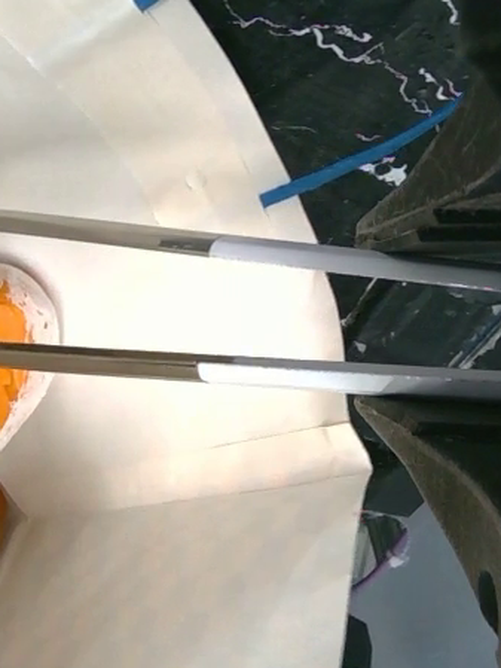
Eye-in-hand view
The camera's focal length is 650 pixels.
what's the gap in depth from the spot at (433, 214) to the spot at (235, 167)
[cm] 15.9
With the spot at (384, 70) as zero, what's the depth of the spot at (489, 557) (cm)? -16.4
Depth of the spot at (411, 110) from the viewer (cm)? 24.6
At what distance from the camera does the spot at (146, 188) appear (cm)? 25.3
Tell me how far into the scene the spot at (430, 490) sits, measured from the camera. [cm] 9.9
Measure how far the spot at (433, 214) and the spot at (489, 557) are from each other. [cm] 4.8
